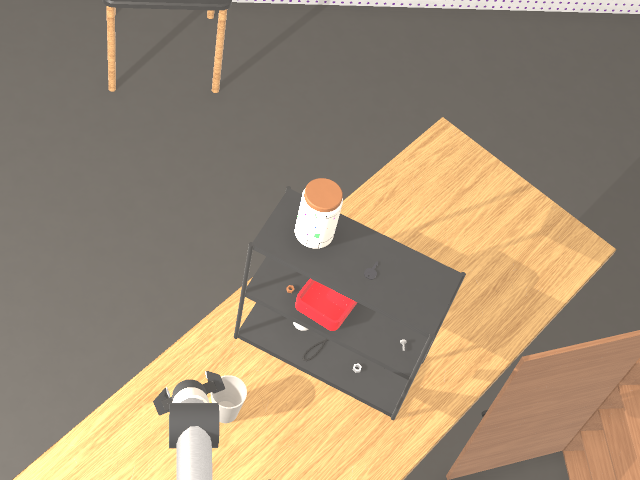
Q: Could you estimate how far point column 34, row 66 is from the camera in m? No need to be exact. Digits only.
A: 4.1
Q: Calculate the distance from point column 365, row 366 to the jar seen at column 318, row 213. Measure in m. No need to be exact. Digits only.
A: 0.6
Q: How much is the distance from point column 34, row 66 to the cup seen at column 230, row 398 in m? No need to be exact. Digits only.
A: 2.0
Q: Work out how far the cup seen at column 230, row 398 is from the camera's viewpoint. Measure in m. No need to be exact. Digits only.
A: 2.6
